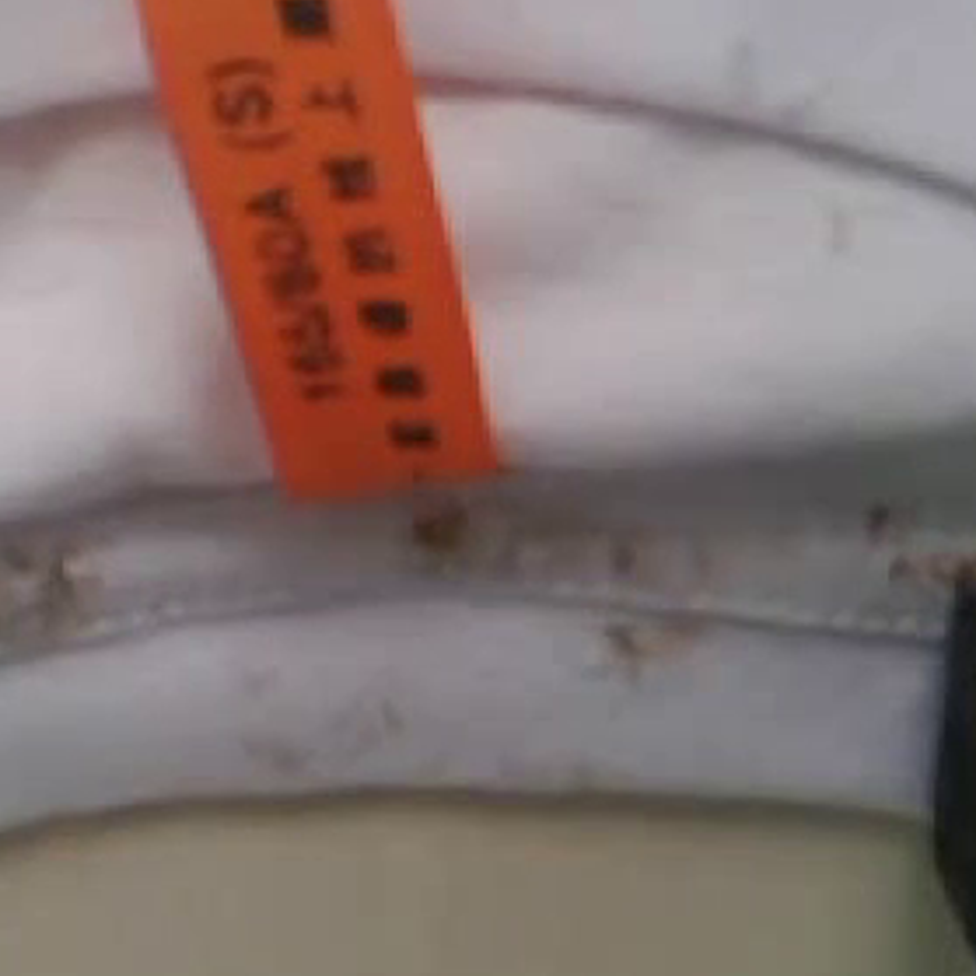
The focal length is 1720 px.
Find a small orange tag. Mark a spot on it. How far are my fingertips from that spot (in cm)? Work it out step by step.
Where the fingertips would meet: at (261, 738), depth ~ 12.0 cm
Small orange tag: at (288, 92), depth ~ 9.7 cm
Ahead = object depth - fingertip depth = 9.7 - 12.0 = -2.3 cm
Right of the fingertips ~ 0.1 cm
Down from the fingertips ~ -4.2 cm
Straight-line distance = sqrt(ahead**2 + right**2 + down**2) = sqrt((-2.3)**2 + 0.1**2 + (-4.2)**2) = 4.8 cm
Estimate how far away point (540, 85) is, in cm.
11.4
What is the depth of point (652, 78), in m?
0.114
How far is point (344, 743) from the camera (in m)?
0.125
